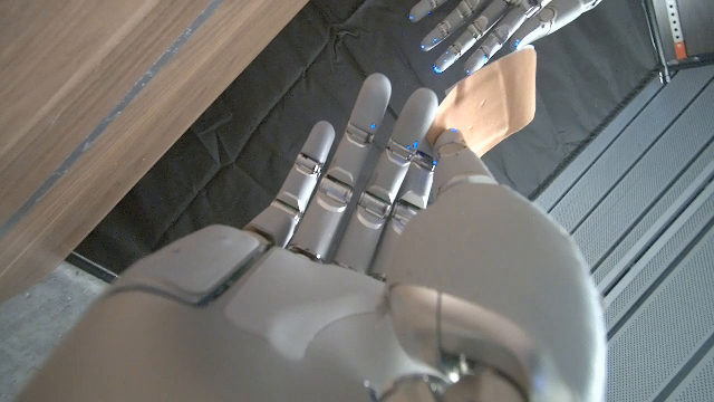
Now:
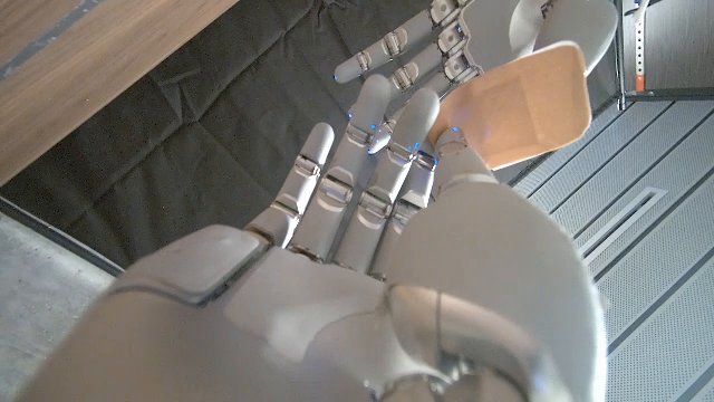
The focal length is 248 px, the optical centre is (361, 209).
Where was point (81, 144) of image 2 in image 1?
[139, 198]
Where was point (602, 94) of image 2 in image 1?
[640, 69]
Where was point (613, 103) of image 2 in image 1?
[654, 77]
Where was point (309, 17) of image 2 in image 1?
[326, 50]
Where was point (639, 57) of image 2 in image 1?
[675, 24]
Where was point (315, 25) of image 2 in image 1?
[332, 57]
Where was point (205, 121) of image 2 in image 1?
[240, 161]
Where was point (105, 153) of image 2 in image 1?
[158, 204]
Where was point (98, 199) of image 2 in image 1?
[155, 245]
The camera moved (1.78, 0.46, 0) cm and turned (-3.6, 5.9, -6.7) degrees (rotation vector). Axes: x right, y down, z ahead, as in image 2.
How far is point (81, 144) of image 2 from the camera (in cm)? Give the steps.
Same point in image 1: (139, 198)
Lens distortion: small
With the camera's turn undone = (139, 198) rotated by (3.6, -5.9, 6.7) degrees = (90, 150)
Parallax in x = 90 - 81 = 9 px, too small to triangulate
Depth by eye: about 51.7 cm
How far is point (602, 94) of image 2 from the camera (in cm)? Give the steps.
Same point in image 1: (640, 69)
Lens distortion: small, but non-square pixels can throw off triangulation
Depth by eye: about 90.2 cm
